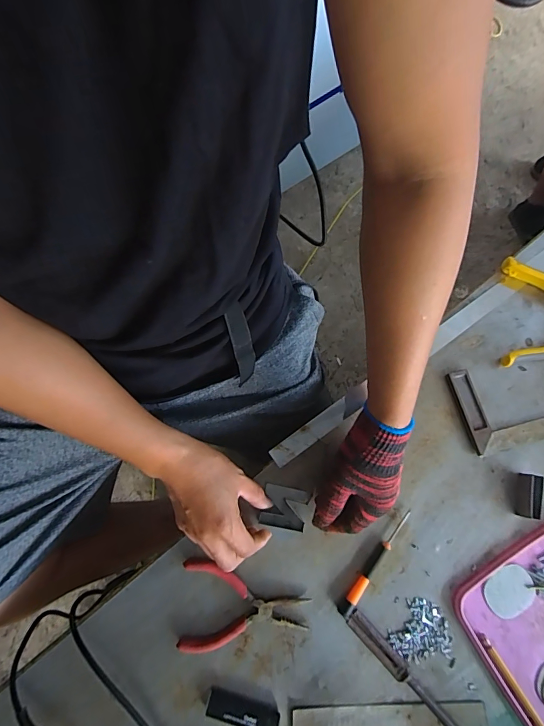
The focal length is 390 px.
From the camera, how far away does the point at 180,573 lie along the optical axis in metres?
0.46

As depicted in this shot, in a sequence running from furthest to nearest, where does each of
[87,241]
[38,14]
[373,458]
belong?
1. [373,458]
2. [87,241]
3. [38,14]

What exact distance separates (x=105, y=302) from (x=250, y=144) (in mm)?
177

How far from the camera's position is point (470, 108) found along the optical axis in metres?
0.25

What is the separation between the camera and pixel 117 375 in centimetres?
40.5

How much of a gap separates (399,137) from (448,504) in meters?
0.42

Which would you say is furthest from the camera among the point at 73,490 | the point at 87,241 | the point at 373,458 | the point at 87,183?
the point at 73,490

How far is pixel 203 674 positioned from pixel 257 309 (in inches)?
16.50

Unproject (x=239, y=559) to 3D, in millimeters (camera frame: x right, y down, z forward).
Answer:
(-36, 217, 429)

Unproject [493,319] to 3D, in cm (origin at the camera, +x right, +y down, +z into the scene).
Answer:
(31.8, -6.2, 55.6)

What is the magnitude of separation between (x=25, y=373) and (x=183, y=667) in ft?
1.20

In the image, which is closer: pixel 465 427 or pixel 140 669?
pixel 140 669

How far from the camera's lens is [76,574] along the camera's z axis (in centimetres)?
54.8

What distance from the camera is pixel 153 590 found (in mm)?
457

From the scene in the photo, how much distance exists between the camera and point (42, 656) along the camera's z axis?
0.44 meters

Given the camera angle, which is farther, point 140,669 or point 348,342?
point 348,342

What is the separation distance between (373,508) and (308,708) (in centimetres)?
23.7

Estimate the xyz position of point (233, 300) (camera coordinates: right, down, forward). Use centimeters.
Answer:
(-4.1, -6.8, 42.0)

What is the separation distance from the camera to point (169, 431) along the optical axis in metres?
0.40

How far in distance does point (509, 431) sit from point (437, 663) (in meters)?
0.29

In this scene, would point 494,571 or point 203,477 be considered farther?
point 494,571

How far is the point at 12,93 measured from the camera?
0.17 metres

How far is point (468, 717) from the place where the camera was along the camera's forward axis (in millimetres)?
431
